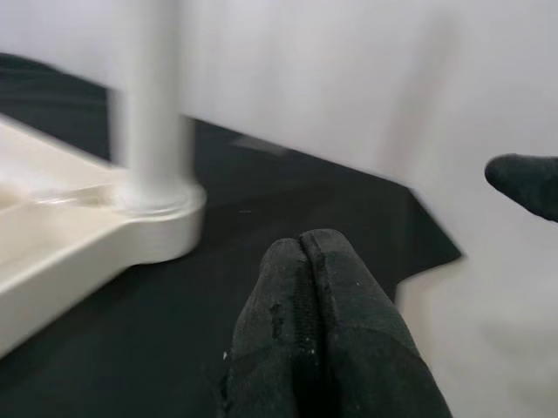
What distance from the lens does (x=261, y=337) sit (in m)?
0.060

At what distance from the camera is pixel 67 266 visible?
19.2cm

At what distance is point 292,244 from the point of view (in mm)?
88

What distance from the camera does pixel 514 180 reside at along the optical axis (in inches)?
7.33

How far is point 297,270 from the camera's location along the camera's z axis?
0.075 m

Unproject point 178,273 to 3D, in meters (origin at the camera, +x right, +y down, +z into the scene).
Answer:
(-0.072, 0.046, 0.247)

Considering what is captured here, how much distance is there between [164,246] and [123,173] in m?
0.056

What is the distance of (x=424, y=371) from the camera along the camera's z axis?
0.197ft

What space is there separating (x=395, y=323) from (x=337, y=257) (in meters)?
0.019

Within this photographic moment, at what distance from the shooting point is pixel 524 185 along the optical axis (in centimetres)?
18.4

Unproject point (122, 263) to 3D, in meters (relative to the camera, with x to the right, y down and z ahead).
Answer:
(-0.104, 0.036, 0.232)

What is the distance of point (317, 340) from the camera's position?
6.1cm

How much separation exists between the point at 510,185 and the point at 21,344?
0.272 m

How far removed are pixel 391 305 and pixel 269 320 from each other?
2.2cm

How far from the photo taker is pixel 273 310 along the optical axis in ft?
0.211

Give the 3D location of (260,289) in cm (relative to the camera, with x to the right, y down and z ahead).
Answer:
(-0.4, 1.6, 7.1)
